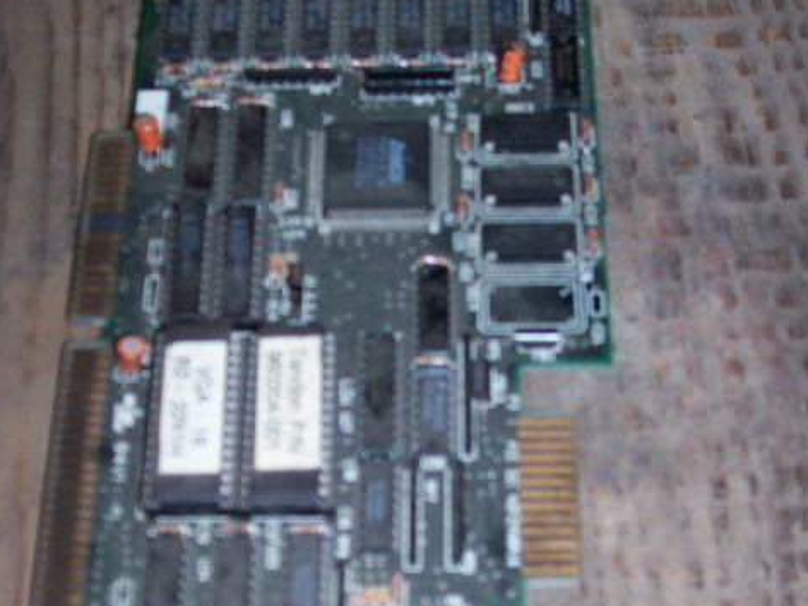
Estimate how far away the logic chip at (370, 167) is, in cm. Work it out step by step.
Edge pixels: (324, 167), (430, 167)
True size ~ 2.2 cm
Size in pixels = 430 - 324 = 106 px
Focal length ~ 1660 px
Distance from the camera = focal length * true size / size in pixels = 1660 * 2.2 / 106 = 34.5 cm
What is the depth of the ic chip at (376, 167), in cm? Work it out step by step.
Edge pixels: (324, 167), (430, 167)
True size ~ 2.2 cm
Size in pixels = 430 - 324 = 106 px
Distance from the camera = focal length * true size / size in pixels = 1660 * 2.2 / 106 = 34.5 cm
